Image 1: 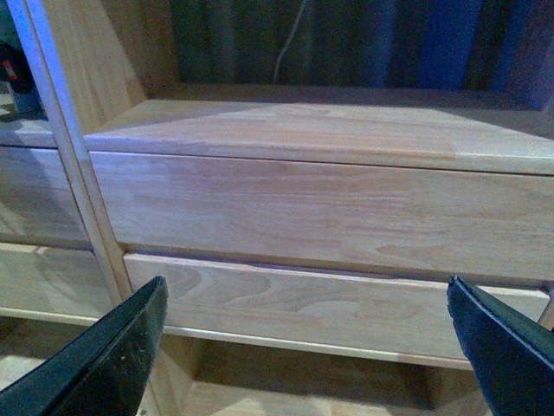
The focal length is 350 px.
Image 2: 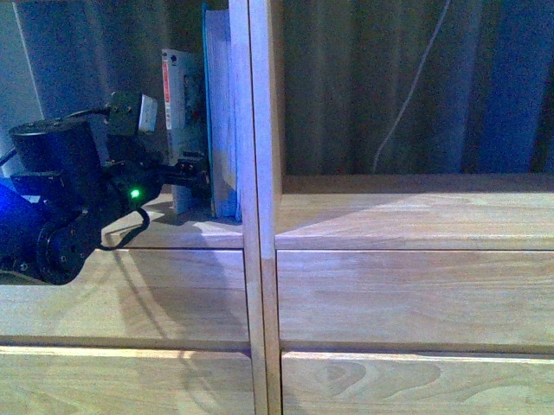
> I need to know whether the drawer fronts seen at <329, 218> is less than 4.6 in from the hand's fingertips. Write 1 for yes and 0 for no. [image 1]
0
